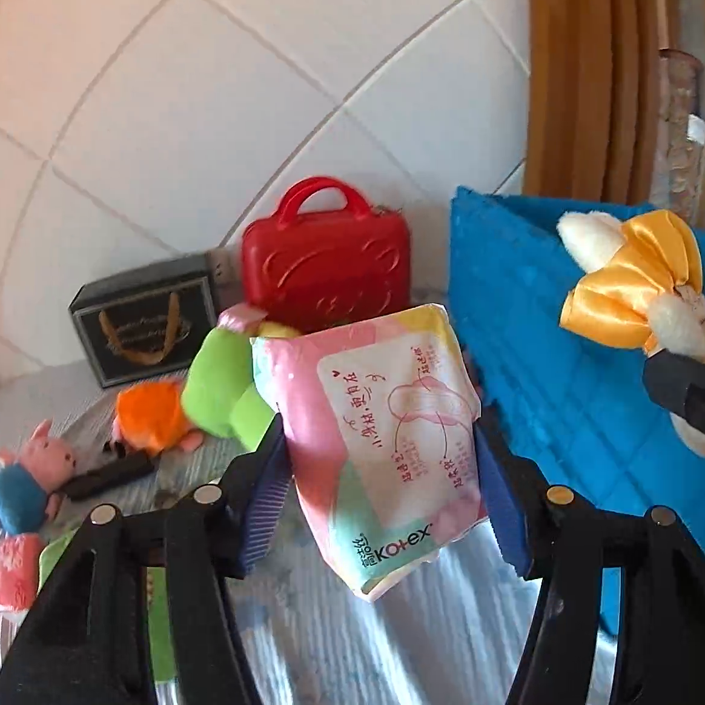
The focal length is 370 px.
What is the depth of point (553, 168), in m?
0.742
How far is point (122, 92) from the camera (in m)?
0.443
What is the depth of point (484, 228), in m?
0.404
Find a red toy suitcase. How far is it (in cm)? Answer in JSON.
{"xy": [322, 269], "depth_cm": 59.3}
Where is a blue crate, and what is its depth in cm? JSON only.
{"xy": [578, 410], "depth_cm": 25.1}
